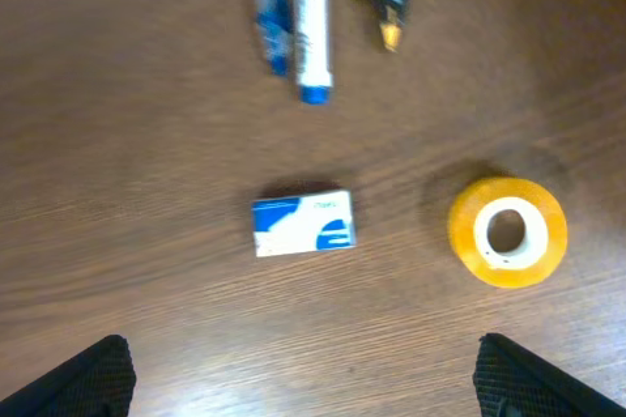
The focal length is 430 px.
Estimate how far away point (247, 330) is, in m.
0.260
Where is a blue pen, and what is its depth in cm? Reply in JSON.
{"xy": [272, 3], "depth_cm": 22.8}
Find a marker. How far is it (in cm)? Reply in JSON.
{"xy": [313, 22], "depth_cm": 22.1}
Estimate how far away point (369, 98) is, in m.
0.236
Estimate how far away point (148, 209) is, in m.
0.261
